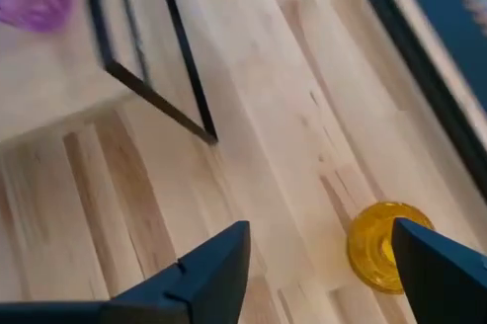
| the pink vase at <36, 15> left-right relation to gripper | left |
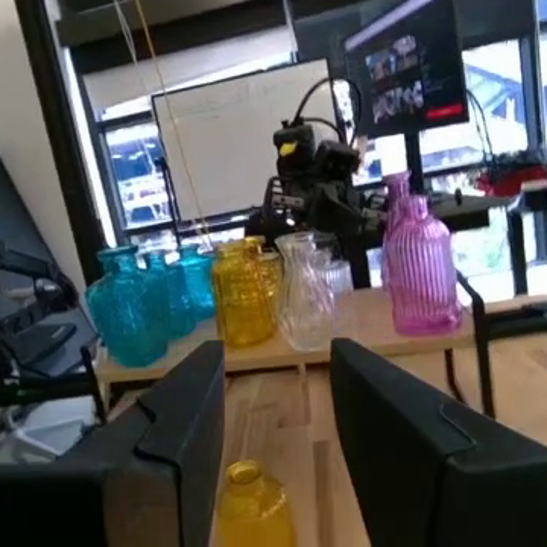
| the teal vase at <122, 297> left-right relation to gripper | left |
